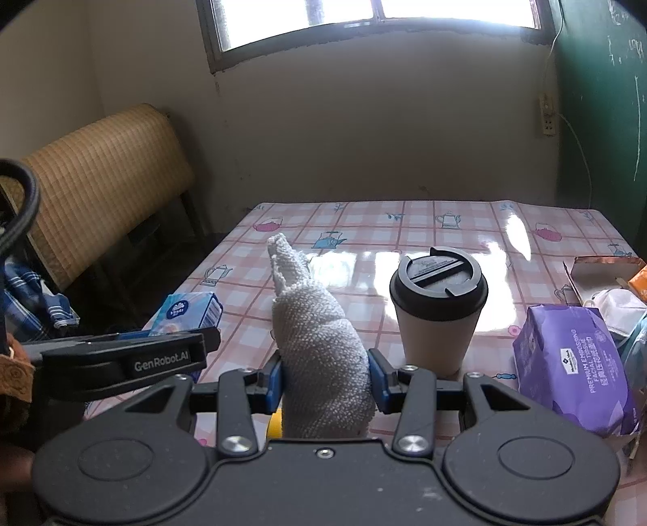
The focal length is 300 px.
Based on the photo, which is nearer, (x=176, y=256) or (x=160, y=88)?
(x=160, y=88)

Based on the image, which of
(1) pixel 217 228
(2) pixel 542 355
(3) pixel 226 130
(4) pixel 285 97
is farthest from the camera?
(1) pixel 217 228

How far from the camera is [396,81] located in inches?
36.03

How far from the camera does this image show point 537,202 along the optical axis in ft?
3.446

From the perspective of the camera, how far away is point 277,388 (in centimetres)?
10.3

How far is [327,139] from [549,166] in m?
0.957

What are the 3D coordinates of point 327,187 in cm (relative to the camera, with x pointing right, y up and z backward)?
(0.6, 41.4, -124.3)

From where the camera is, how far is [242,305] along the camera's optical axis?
44.4 centimetres

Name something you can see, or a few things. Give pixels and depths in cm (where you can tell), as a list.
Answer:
- rolled white towel [319, 344]: 11.5 cm
- black lid [438, 307]: 21.6 cm
- open cardboard box [607, 271]
- purple facial tissue pack [574, 368]: 17.6 cm

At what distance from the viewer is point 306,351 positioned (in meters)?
0.115

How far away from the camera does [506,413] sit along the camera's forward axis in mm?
61

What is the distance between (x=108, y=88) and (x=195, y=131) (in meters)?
0.681

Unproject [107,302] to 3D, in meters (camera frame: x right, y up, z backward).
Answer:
(-1.003, -0.085, -1.110)

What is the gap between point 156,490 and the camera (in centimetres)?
3.7

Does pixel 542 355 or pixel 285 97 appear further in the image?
pixel 285 97

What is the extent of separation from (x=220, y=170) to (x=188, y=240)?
441 millimetres

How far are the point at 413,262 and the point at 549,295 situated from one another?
0.260 m

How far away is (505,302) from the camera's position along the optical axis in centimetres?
35.3
